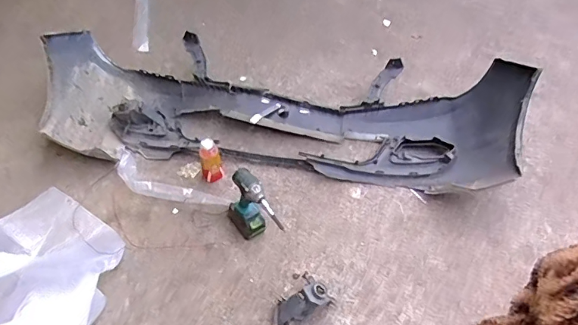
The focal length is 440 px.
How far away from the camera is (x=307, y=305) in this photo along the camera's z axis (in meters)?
1.332

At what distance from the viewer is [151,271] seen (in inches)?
57.91

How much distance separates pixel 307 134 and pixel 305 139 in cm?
2.2

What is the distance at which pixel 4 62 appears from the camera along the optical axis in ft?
7.030

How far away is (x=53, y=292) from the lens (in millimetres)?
1176

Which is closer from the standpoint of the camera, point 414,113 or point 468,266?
point 468,266

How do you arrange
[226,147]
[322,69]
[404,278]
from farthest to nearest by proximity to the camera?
[322,69]
[226,147]
[404,278]

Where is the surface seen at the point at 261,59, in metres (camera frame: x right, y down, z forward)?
(-0.133, -0.493, 2.133)

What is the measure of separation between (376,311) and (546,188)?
880 mm

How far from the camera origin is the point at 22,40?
7.288ft

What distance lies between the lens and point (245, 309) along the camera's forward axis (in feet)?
4.602

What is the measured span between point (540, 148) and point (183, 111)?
4.968 feet

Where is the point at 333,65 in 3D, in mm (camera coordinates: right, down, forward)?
(223, -486, 2231)

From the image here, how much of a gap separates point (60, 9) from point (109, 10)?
242mm

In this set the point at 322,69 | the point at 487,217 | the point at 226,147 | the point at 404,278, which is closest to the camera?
the point at 404,278

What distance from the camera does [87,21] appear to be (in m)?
2.335

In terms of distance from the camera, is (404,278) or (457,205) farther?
(457,205)

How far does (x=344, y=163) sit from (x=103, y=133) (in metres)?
0.979

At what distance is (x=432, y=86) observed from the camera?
2125 mm

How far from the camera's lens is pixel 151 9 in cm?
220.9

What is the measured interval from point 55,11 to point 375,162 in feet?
6.064

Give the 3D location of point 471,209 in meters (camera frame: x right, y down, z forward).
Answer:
(0.682, 0.175, 1.662)
